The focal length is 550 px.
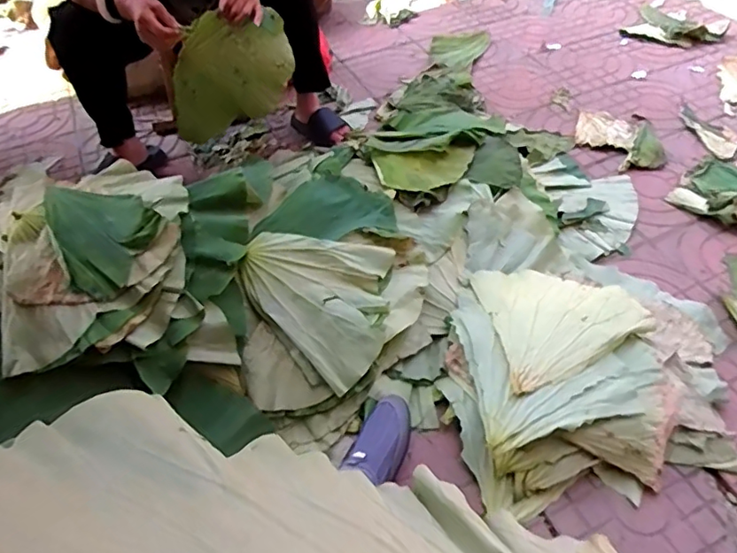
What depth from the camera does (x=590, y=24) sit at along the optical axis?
2.043 metres

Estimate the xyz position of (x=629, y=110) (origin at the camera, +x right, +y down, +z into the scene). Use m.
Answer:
(0.791, -0.505, 1.640)

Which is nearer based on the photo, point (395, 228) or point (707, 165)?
point (395, 228)

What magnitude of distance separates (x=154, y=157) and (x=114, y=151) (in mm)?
154

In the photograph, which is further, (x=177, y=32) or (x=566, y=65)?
(x=566, y=65)

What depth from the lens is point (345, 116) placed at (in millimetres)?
1746

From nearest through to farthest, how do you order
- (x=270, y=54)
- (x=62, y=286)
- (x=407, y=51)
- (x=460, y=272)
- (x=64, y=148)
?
(x=62, y=286) < (x=460, y=272) < (x=270, y=54) < (x=64, y=148) < (x=407, y=51)

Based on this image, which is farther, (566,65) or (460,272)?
(566,65)

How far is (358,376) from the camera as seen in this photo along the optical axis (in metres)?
1.031

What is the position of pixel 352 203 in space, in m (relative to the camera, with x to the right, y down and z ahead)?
(-0.035, -0.165, 1.232)

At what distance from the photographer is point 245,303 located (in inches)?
42.13

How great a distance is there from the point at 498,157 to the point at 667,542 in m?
0.858

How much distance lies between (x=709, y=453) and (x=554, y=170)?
2.624 feet

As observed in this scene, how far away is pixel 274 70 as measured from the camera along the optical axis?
1.359 m

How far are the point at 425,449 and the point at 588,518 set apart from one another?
28.6cm

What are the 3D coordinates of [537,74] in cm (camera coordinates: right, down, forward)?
(56.8, -67.9, 182.4)

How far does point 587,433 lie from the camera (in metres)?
0.919

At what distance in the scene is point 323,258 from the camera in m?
1.105

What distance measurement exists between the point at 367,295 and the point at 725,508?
0.703m

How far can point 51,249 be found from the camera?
1014 millimetres

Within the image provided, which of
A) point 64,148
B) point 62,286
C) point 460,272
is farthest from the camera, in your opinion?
point 64,148

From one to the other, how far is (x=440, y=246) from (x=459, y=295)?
0.413ft

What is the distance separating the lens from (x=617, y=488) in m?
0.925
